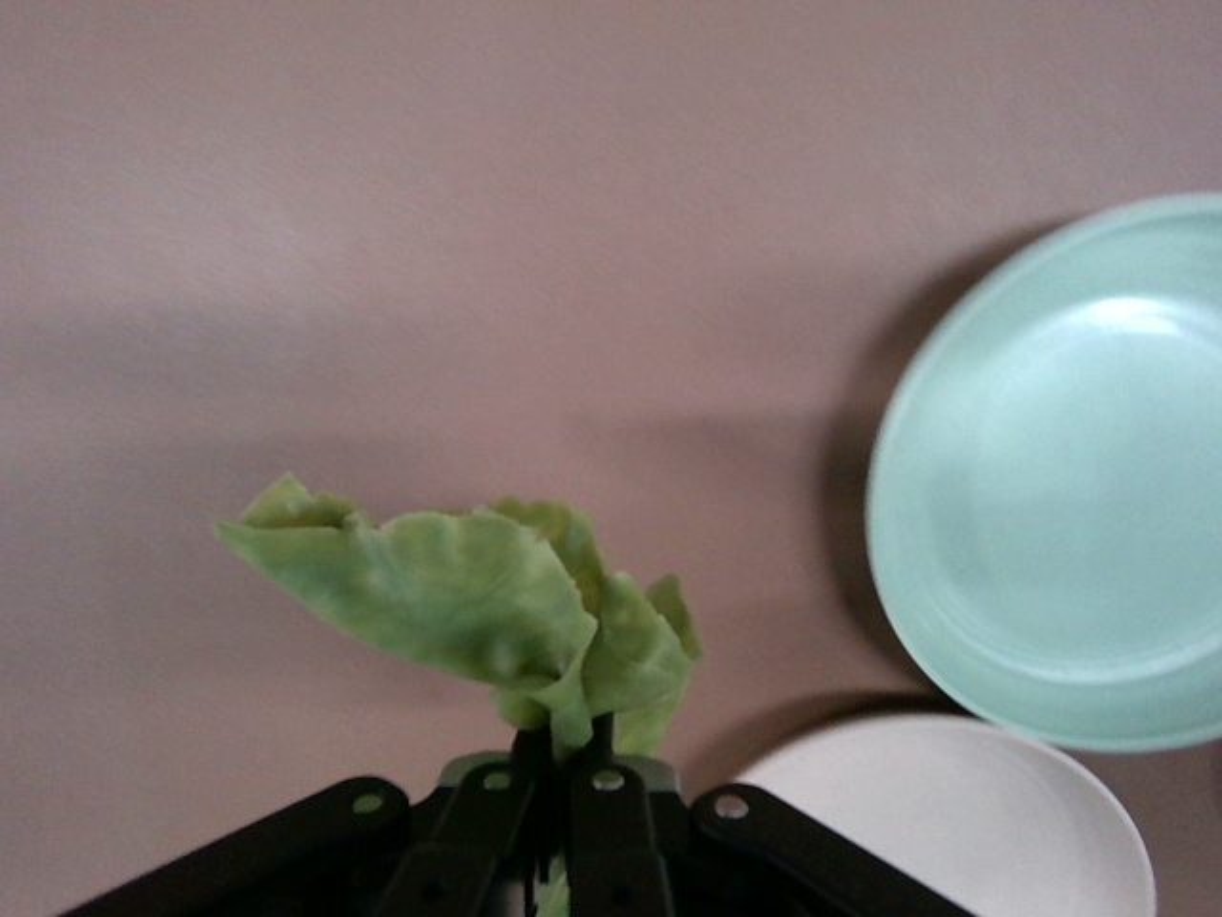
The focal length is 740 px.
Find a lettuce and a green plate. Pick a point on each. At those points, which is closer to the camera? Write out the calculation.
Lettuce: pixel (499, 597), depth ~ 12.9 cm
Green plate: pixel (1045, 497), depth ~ 27.8 cm
Depths: 12.9 < 27.8
Answer: lettuce
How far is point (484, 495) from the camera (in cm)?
29.1
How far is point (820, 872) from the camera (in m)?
0.10
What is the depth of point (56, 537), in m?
0.30
